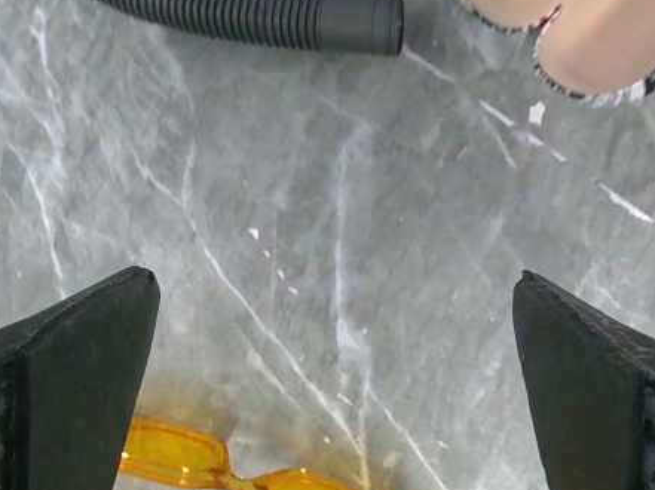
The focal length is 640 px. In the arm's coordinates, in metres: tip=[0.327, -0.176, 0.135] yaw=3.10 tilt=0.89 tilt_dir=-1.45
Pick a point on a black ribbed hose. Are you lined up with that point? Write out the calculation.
Black ribbed hose: at (278, 17)
Spot straight below the gripper: (401, 245)
Offset right in the picture ≈ -0.046 m
Offset up in the picture ≈ 0.090 m
Picture right, in the arm's axes = (cos(yaw), sin(yaw)) = (cos(3.10), sin(3.10)) = (-0.999, 0.042)
Picture up, in the arm's axes = (-sin(yaw), cos(yaw)) = (-0.042, -0.999)
Move = offset right × picture right + offset up × picture up = -0.046 × (-0.999, 0.042) + 0.090 × (-0.042, -0.999) = (0.042, -0.092) m
Target = tip + move = (0.327, -0.176) + (0.042, -0.092) = (0.369, -0.268) m
Length of the move = √(0.042² + (-0.092)²) = 0.101 m
Lined up (within 0.02 m)? 0.101 ≥ 0.02, so no
